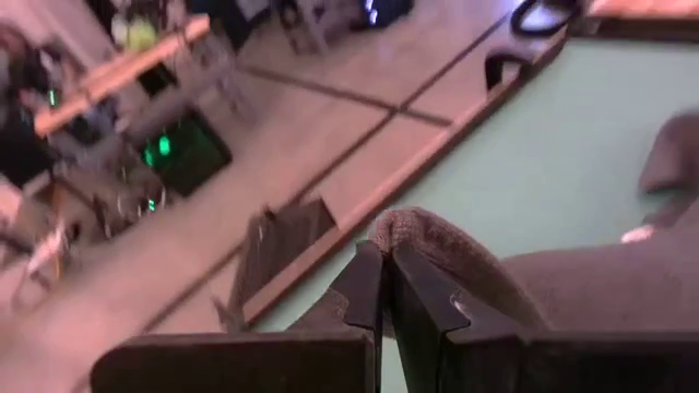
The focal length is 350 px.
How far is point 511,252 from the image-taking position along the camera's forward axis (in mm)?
410

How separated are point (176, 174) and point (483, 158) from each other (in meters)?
2.279

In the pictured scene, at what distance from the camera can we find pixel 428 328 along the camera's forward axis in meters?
0.065

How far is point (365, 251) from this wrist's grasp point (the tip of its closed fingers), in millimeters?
14

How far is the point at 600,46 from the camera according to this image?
2.028 feet

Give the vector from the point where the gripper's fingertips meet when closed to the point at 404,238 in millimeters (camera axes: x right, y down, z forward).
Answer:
(7, -7, 4)

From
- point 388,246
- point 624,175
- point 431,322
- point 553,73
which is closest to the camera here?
point 431,322

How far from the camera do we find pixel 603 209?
0.402 metres

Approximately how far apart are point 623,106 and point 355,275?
1.928 ft

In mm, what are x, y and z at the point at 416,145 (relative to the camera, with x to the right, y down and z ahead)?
(345, -294, 1909)

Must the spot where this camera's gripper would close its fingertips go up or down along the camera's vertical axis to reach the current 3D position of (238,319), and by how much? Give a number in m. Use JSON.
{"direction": "down", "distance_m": 0.137}

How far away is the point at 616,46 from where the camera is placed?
600 mm

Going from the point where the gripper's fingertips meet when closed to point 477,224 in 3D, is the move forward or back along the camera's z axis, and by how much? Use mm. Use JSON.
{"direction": "forward", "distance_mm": 348}

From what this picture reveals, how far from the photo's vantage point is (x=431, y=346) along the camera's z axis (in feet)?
0.210

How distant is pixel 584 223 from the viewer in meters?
0.399

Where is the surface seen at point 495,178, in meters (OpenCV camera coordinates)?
(0.204, -0.031, 0.504)

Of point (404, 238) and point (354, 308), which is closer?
point (354, 308)

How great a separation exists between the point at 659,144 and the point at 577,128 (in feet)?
0.331

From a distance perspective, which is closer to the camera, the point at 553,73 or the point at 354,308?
the point at 354,308

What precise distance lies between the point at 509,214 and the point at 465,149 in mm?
161

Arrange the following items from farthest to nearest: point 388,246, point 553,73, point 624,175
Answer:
point 553,73
point 624,175
point 388,246

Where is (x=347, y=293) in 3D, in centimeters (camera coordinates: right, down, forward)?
(-0.1, 1.9, 7.2)

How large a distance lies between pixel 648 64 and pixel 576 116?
14.5 centimetres

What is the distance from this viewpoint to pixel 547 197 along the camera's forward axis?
44.5cm

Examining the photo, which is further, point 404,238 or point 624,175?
point 624,175

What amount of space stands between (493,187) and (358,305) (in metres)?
0.471

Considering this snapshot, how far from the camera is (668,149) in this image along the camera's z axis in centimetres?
41.5
